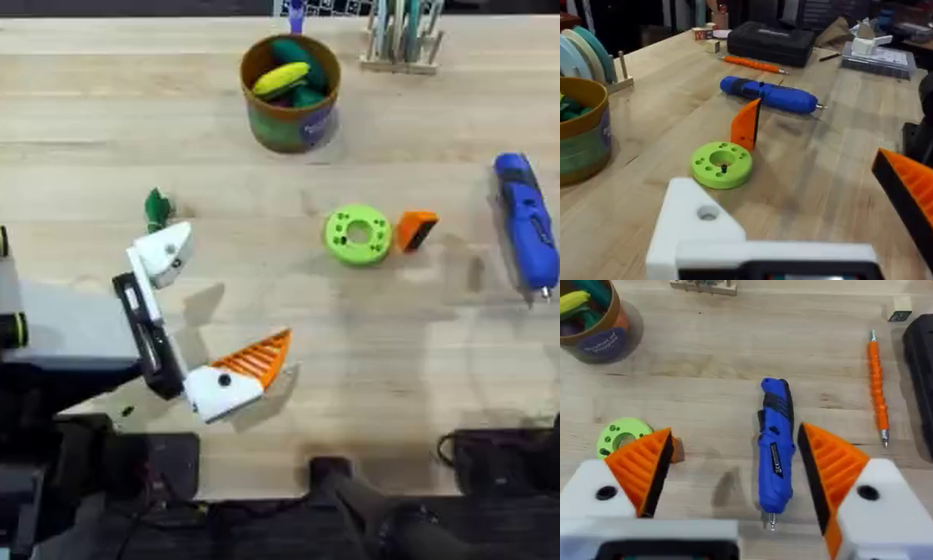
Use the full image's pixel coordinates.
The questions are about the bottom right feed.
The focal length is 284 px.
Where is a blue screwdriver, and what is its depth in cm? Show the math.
Position in the image: (776, 439)
Edge pixels: (775, 379), (777, 513)
Span in the image = sqrt((777 - 775)^2 + (513 - 379)^2) = 134 px
Physical span: about 20.0 cm
Distance from the camera = focal length * physical span / span in the image = 284 * 20.0 / 134 = 42.4 cm
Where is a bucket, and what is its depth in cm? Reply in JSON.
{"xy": [582, 319], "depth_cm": 46.1}
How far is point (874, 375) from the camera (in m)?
0.470
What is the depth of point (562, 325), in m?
0.469
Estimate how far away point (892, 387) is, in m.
0.476
